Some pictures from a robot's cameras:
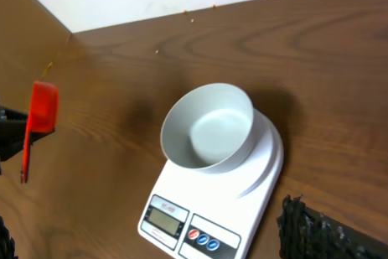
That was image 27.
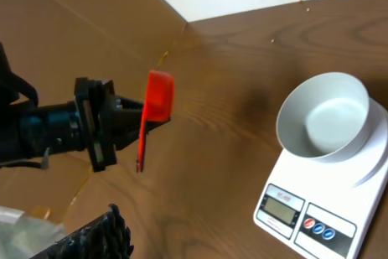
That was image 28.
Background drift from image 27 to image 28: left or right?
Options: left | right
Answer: right
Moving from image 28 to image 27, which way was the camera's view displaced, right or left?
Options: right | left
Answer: right
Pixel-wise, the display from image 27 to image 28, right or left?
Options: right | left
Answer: right
